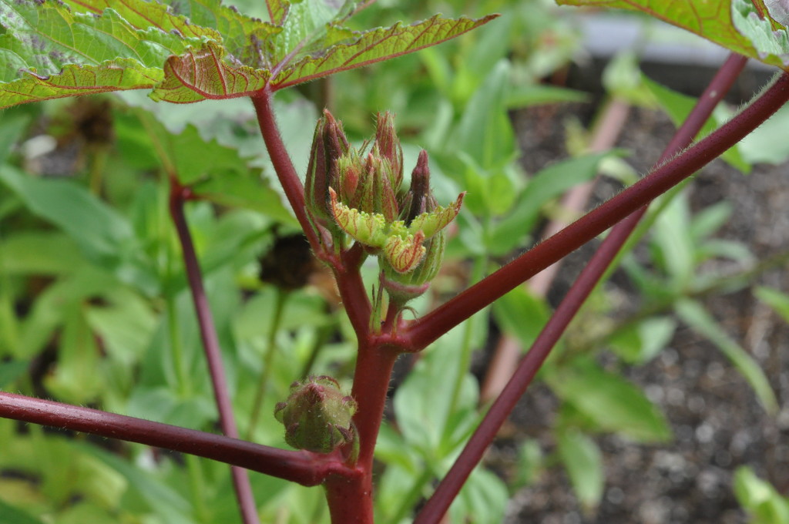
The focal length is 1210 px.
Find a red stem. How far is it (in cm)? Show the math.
Position in the image: (283, 163)
Edge pixels: (258, 92), (317, 252)
Apparent size = √((317 - 258)² + (252 - 92)²) = 171 px
Physical size ≈ 3.9 cm
Depth = focal length × physical size / apparent size = 1210 × 3.9 / 171 = 27.6 cm
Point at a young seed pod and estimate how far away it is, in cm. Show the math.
Position in the image: (317, 415)
Edge pixels: (289, 396), (354, 440)
Apparent size = √((354 - 289)² + (440 - 396)²) = 78 px
Physical size ≈ 1.7 cm
Depth = focal length × physical size / apparent size = 1210 × 1.7 / 78 = 26.4 cm
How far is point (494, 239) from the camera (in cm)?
46.1
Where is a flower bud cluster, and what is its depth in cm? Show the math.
Position in the image: (378, 204)
Edge pixels: (318, 122), (433, 277)
Apparent size = √((433 - 318)² + (277 - 122)²) = 193 px
Physical size ≈ 4.2 cm
Depth = focal length × physical size / apparent size = 1210 × 4.2 / 193 = 26.3 cm
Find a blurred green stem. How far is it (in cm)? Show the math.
Position in the image: (267, 360)
Edge pixels: (250, 438), (283, 290)
Apparent size = √((283 - 250)² + (438 - 290)²) = 152 px
Physical size ≈ 5.7 cm
Depth = focal length × physical size / apparent size = 1210 × 5.7 / 152 = 45.4 cm
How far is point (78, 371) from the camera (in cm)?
58.1
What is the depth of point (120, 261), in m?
0.458
